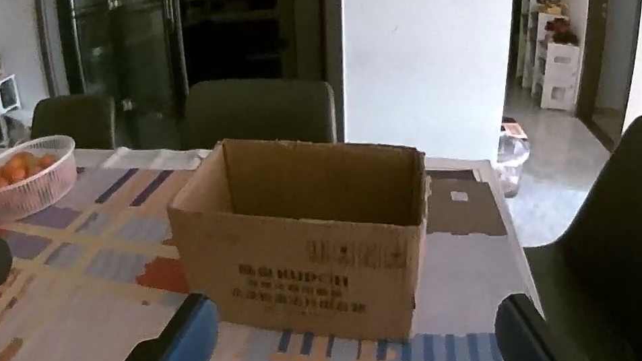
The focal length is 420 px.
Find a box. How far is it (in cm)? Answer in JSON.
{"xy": [292, 236], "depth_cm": 34.0}
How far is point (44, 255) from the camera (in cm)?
50.4
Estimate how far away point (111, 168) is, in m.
0.770
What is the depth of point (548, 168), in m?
2.383
